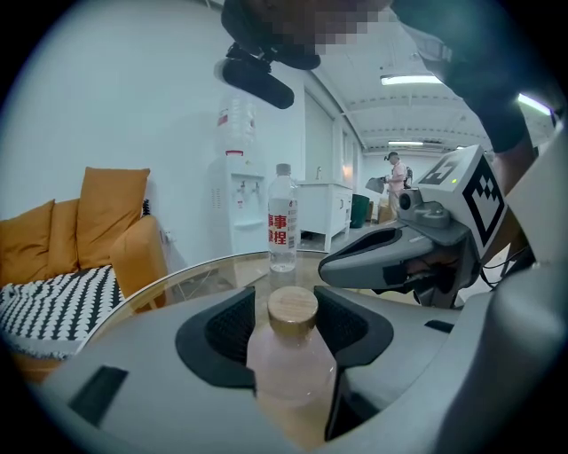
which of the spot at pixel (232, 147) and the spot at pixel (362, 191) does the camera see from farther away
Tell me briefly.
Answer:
The spot at pixel (362, 191), I'd say.
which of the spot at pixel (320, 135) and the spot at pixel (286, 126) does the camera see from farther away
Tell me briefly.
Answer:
The spot at pixel (320, 135), I'd say.
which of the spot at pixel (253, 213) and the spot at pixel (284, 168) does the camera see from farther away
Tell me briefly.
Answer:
The spot at pixel (253, 213), I'd say.
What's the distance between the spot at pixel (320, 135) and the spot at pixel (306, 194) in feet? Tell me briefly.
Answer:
Just about 5.6 ft.
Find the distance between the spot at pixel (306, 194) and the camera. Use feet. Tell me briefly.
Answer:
Depth: 5.5 ft.
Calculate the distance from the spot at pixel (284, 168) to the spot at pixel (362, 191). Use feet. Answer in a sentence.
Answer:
It comes to 19.6 ft.
